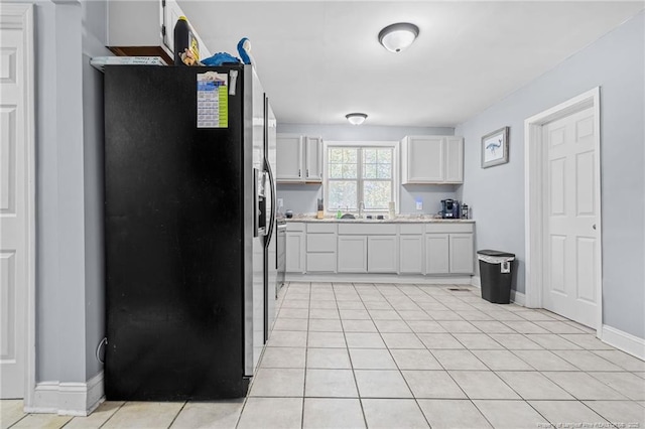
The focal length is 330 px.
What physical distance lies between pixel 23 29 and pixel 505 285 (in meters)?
4.61

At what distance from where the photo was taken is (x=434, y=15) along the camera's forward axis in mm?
2482

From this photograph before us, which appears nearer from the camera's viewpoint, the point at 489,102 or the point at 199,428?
the point at 199,428

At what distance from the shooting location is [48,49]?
1671mm

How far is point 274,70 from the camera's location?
350 cm

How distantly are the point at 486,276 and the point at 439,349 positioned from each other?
1.88 m

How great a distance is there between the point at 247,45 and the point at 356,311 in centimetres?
266

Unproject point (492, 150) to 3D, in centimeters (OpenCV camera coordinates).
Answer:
(229, -86, 444)

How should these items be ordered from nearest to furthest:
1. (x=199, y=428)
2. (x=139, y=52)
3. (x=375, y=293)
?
(x=199, y=428), (x=139, y=52), (x=375, y=293)

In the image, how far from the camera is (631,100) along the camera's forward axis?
2480mm

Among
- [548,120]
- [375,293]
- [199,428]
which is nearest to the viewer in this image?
[199,428]

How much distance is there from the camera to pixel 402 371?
6.98 feet

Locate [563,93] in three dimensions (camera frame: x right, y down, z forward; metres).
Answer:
(2.34, -1.18, 3.20)

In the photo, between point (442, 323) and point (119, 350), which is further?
point (442, 323)

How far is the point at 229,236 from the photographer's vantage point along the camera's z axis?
5.77ft

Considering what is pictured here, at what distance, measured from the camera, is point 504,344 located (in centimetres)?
259

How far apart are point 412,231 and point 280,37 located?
129 inches

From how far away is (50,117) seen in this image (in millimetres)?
1679

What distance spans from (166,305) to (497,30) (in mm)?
3153

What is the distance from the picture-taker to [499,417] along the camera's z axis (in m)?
1.64

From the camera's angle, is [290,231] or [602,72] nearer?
[602,72]

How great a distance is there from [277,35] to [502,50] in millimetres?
2050

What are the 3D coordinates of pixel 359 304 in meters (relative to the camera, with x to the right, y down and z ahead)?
(0.42, 1.03, 3.78)
